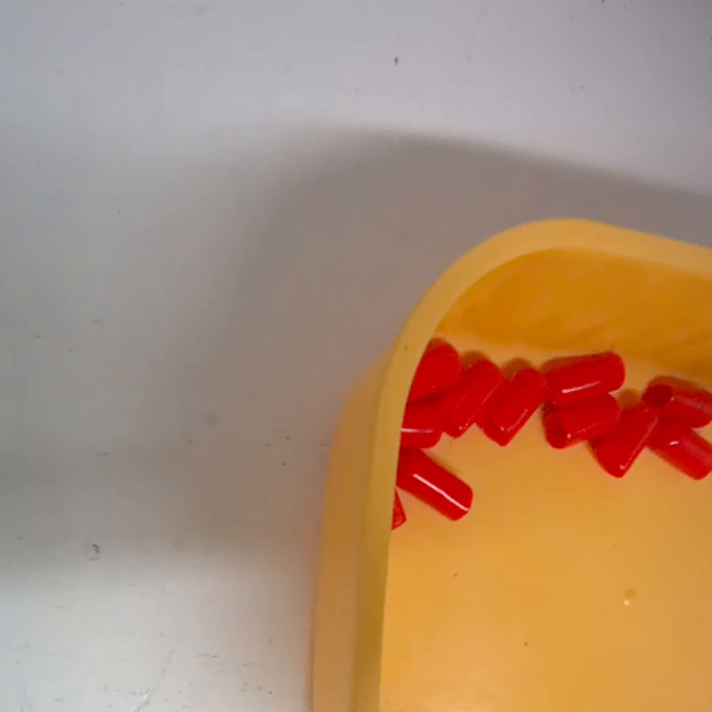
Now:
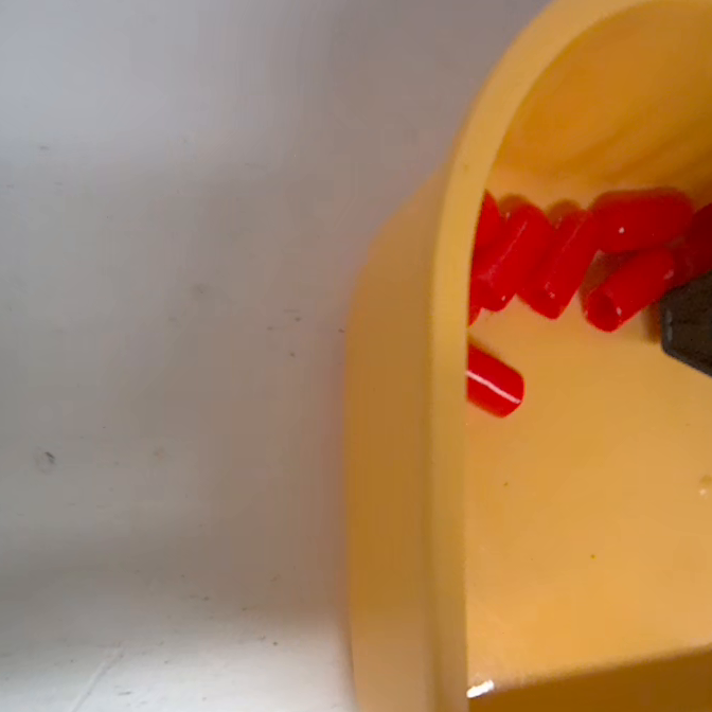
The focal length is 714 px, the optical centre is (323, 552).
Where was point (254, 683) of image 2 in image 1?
out of view
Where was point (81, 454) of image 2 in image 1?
[119, 545]
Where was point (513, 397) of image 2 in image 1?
[462, 505]
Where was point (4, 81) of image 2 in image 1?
[69, 276]
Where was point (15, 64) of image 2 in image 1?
[77, 264]
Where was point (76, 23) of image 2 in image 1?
[122, 232]
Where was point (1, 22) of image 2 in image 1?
[68, 236]
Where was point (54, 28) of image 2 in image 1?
[106, 237]
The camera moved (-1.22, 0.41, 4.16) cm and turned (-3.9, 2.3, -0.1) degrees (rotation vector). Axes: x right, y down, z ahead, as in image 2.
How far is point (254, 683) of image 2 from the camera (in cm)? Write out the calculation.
In image 1: out of view, so can't triangulate
Estimated depth ≈ 16.4 cm
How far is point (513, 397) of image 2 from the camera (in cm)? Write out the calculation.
In image 1: (462, 505)
Lens distortion: small, but non-square pixels can throw off triangulation
Estimated depth ≈ 16.6 cm
